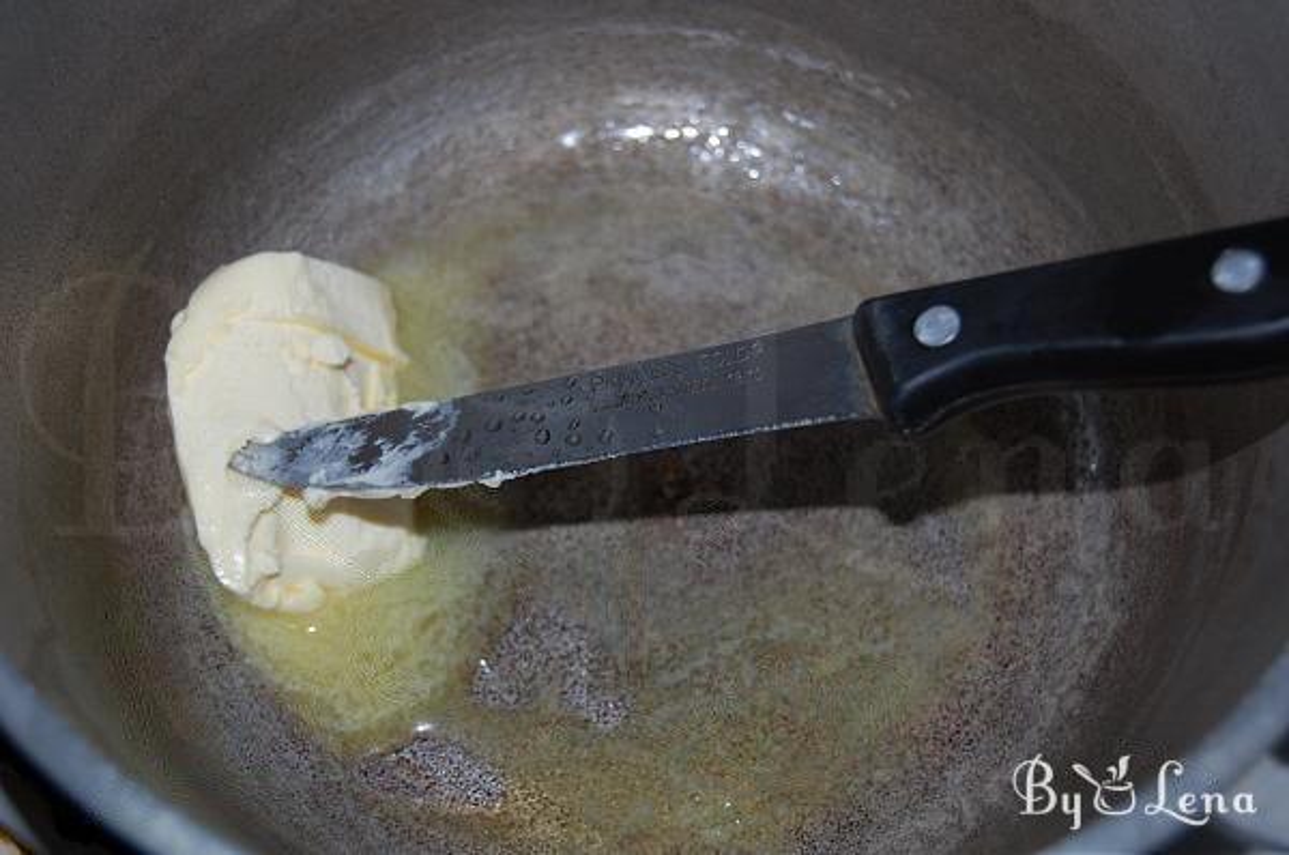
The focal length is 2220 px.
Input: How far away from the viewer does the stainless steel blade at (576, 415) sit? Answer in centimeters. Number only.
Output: 35.6
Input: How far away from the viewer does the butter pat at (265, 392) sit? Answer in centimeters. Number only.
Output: 39.3
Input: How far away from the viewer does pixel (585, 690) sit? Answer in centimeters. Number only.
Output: 39.2
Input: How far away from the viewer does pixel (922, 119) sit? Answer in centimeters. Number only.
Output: 44.4
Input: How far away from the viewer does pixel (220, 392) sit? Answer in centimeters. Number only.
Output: 39.4
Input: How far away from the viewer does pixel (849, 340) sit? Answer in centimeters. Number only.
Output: 33.9
